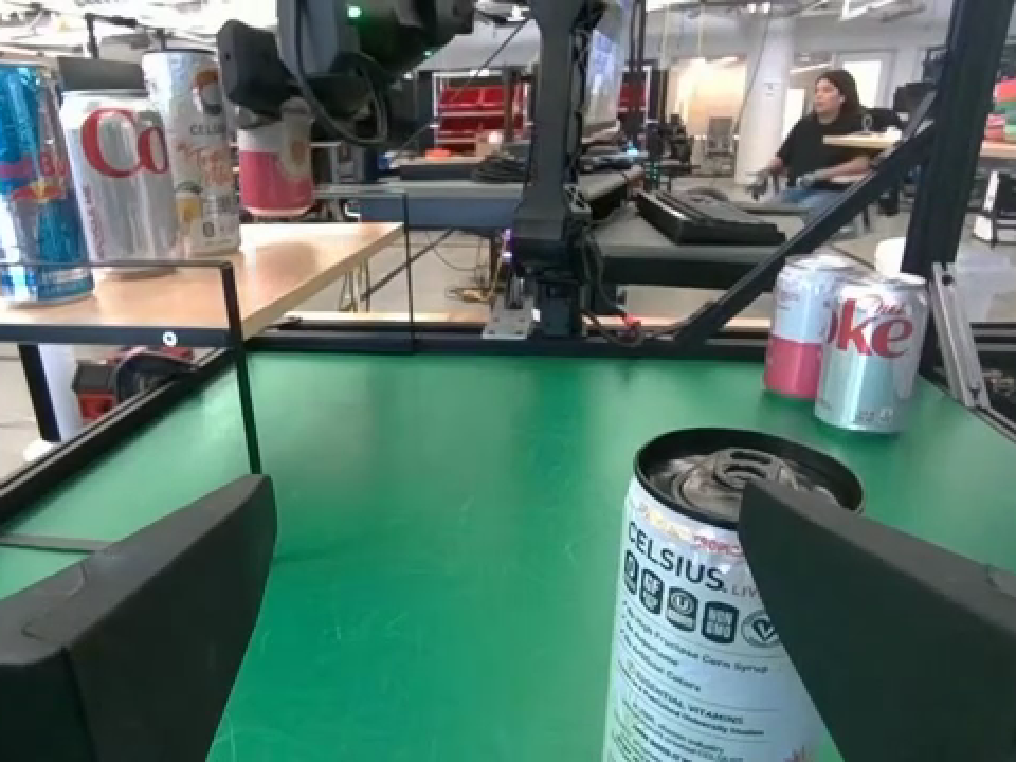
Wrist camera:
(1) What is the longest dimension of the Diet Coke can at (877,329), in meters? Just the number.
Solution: 0.120
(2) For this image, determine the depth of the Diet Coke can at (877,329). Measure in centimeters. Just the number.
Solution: 51.7
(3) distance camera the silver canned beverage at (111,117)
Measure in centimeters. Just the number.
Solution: 43.7
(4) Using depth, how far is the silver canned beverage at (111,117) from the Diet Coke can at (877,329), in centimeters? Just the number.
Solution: 56.4
